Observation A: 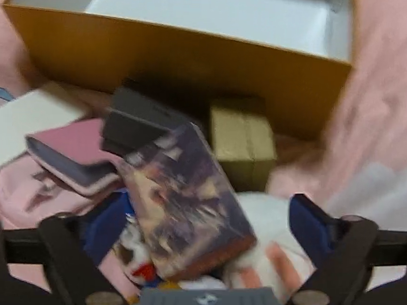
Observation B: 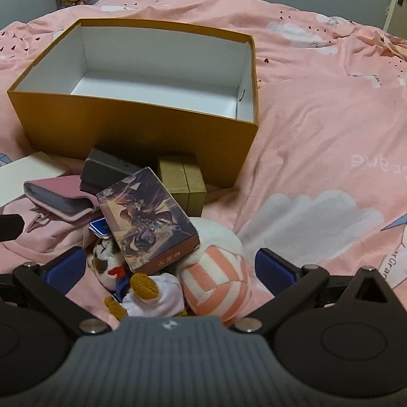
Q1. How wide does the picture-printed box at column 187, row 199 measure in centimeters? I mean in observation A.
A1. 6cm

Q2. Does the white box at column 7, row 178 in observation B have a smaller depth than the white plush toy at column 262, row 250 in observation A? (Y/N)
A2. N

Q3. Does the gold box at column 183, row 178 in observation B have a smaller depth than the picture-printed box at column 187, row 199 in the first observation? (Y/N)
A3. N

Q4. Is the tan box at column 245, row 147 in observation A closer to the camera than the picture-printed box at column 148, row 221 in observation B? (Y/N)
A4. N

